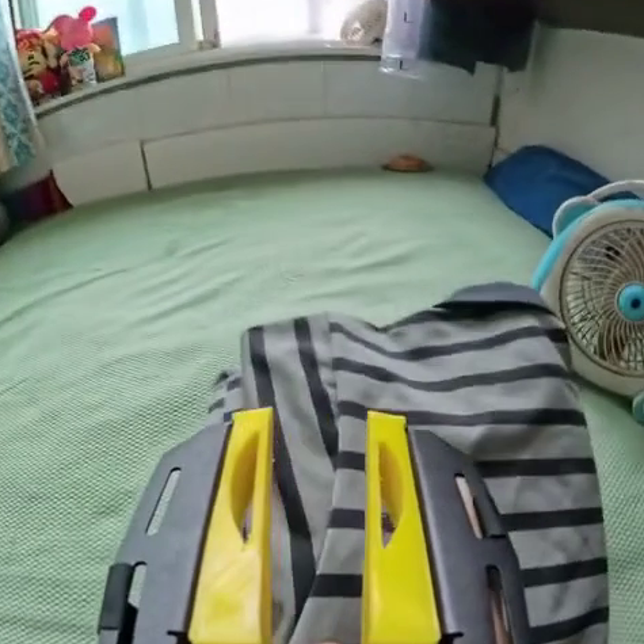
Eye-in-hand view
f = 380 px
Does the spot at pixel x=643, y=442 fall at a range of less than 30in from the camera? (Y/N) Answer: Y
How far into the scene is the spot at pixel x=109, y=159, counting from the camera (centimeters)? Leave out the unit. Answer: 122.4
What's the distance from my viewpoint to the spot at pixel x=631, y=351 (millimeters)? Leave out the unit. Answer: 404
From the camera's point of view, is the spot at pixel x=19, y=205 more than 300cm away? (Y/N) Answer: N
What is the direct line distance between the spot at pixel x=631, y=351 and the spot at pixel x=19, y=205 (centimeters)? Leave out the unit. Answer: 183.1
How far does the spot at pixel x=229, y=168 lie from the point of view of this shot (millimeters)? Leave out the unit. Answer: 1318
